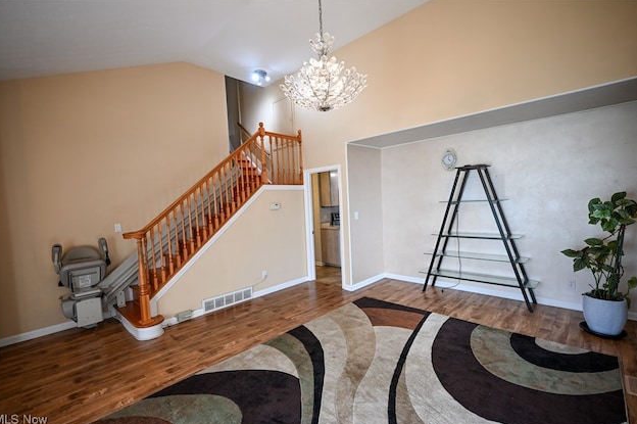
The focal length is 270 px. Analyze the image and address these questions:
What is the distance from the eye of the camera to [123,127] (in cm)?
428

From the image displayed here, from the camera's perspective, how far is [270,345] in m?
2.98

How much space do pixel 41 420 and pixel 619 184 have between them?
19.9ft

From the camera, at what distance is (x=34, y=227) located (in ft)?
11.6

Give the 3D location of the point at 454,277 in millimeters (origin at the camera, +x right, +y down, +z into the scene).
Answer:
(2093, 1008, 4216)

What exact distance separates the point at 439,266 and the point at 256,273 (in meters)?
3.09

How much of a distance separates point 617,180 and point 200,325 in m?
5.40

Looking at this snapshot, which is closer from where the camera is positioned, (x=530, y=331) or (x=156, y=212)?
(x=530, y=331)

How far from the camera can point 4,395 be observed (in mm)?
2391

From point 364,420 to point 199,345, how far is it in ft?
6.67

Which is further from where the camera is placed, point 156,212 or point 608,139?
point 156,212

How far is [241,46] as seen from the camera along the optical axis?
4512mm

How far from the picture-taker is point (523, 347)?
8.98 ft

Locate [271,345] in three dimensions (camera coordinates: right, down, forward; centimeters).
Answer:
(-52, 146, 298)

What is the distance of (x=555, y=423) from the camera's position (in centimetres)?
184

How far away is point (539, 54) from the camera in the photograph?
9.54ft

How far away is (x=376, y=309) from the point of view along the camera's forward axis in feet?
12.6

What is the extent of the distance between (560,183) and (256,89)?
6.18m

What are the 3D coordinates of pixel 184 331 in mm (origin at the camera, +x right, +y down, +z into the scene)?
(-1699, 1516, 3455)

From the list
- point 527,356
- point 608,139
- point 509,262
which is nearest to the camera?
point 527,356

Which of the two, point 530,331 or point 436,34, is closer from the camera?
point 530,331

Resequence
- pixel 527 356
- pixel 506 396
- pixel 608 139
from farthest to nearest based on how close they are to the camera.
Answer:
pixel 608 139, pixel 527 356, pixel 506 396

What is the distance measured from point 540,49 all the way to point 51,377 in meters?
5.93
